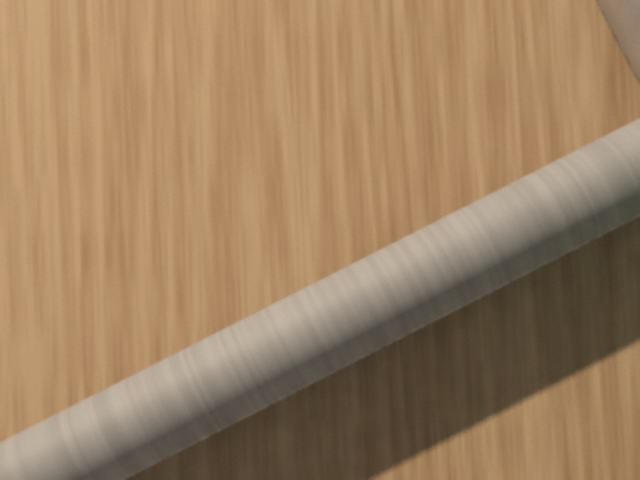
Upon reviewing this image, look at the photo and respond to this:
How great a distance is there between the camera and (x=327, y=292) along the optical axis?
32.0 centimetres

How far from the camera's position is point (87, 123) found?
13.60 inches

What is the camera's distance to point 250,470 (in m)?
0.34

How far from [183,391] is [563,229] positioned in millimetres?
113

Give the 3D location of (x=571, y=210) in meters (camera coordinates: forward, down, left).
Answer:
(0.319, -0.008, -0.069)

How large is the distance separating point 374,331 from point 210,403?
0.160ft

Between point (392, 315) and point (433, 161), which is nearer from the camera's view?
point (392, 315)

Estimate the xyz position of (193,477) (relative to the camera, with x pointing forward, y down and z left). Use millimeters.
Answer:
(338, 69, 37)

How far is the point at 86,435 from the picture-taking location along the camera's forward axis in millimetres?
314

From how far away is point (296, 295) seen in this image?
32.5 cm

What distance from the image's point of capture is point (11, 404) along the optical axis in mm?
339

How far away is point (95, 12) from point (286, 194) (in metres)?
0.08

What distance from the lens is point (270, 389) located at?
1.042 ft

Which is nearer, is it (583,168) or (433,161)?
(583,168)

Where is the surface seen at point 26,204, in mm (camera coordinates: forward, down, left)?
(343, -10, 87)

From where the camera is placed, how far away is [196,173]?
0.34m

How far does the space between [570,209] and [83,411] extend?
14.5cm

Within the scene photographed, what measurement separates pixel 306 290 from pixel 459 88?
0.256 feet

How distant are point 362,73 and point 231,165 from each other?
4.8 cm

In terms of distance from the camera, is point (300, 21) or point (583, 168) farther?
point (300, 21)

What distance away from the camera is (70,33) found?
0.35 meters
